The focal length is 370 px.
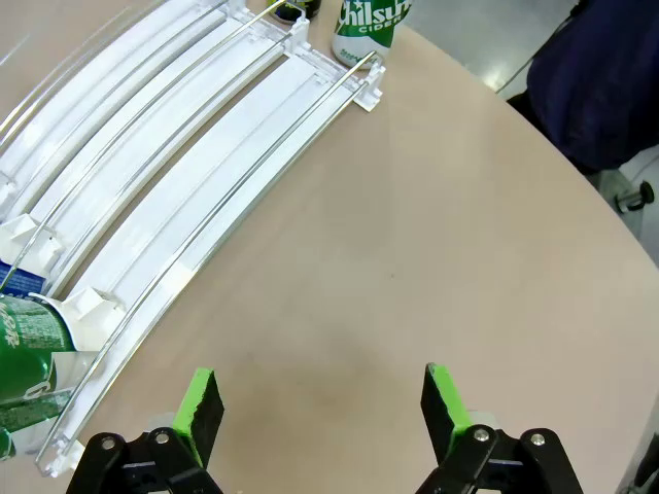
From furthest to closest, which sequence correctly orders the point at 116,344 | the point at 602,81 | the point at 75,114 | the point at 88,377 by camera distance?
the point at 602,81
the point at 75,114
the point at 116,344
the point at 88,377

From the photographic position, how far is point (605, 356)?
0.294m

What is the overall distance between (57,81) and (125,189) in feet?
0.500

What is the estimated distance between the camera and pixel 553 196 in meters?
0.313

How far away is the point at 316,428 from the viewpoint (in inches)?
9.38

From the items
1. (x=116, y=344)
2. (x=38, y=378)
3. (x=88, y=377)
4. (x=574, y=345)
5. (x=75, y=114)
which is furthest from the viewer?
(x=574, y=345)

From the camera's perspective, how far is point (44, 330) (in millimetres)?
139

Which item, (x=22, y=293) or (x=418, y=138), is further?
(x=418, y=138)

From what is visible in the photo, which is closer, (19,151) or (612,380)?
(19,151)

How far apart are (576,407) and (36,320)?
1.341 ft

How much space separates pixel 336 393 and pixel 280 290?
0.264ft

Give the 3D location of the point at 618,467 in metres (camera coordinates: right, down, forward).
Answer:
(0.318, 0.232, 0.275)

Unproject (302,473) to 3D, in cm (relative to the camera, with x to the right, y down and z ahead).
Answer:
(-2.0, 15.0, 23.0)

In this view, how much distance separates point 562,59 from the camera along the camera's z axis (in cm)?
50.8

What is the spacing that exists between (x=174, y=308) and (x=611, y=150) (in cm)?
71.4

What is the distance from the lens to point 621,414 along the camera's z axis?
0.287 m

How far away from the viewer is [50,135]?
236 millimetres

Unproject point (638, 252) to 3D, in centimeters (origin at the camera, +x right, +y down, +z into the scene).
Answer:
(35.8, -0.6, 32.9)

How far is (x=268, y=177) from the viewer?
10.23 inches

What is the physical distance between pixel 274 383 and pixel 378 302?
0.092 m

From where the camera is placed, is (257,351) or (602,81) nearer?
(257,351)

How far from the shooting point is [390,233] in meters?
0.275

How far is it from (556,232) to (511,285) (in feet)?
0.262
